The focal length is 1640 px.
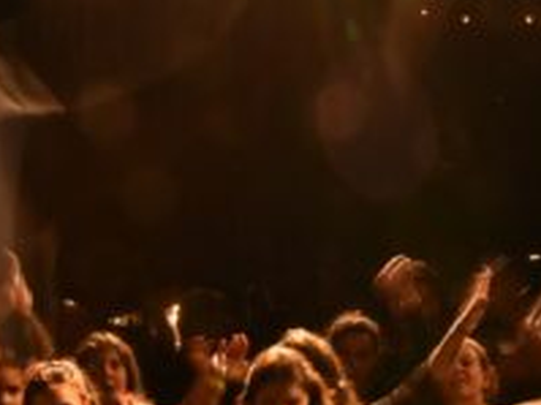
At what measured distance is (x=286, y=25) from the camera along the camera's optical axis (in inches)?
601

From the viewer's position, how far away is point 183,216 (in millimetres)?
14354

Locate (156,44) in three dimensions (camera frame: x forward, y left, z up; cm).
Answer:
(114, 8, 11)

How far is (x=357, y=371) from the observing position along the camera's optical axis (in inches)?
265

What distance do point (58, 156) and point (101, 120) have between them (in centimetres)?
4

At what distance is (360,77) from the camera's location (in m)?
16.3

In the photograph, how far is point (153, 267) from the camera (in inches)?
494

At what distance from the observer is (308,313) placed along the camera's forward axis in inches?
505

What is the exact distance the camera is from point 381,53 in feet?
53.5

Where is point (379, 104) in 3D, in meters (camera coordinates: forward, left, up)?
(16.60, -1.11, 0.99)

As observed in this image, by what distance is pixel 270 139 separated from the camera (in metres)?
15.4

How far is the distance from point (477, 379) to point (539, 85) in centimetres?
1100

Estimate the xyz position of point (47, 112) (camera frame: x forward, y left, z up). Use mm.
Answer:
(1093, 146, 59)

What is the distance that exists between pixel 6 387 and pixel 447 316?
2.72 meters

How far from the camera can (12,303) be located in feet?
4.21
